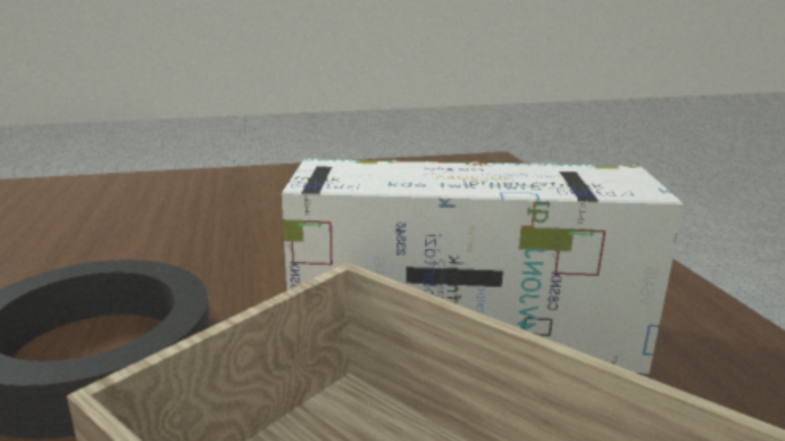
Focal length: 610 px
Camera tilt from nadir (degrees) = 69
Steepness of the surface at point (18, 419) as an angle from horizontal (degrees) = 90
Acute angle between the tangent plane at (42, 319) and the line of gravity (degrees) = 0
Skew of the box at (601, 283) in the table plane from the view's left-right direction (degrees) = 3
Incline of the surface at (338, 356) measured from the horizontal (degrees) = 90
